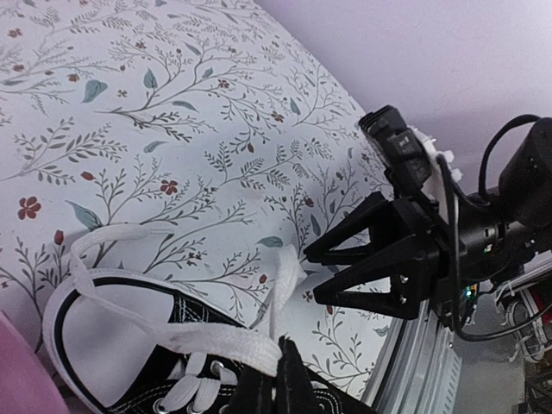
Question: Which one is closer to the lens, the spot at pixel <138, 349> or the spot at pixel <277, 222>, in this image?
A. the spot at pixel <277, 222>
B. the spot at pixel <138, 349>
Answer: B

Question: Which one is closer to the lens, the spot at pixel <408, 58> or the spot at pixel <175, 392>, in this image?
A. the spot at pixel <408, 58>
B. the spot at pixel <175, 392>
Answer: B

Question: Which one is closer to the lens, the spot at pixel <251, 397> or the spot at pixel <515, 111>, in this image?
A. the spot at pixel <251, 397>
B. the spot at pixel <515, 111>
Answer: A

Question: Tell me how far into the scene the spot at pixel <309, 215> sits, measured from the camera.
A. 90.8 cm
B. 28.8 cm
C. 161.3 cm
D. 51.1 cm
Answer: B

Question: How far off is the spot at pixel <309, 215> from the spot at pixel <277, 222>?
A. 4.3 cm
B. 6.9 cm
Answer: A

